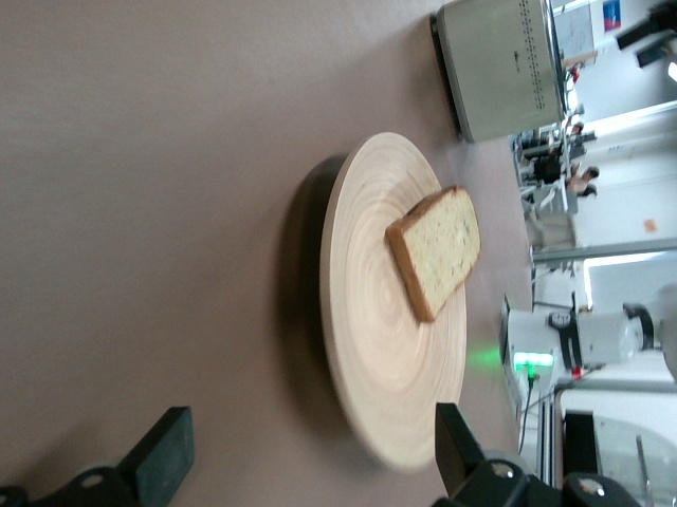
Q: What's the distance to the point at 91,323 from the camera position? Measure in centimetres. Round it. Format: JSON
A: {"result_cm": 18}
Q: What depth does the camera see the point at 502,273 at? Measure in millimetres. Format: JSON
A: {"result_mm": 1015}
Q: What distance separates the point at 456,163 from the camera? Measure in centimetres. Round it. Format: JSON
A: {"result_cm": 74}
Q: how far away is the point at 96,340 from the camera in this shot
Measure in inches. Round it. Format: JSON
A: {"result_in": 7}
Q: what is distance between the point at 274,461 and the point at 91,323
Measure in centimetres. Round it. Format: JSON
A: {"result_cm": 15}
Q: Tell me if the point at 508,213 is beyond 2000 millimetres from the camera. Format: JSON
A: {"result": false}
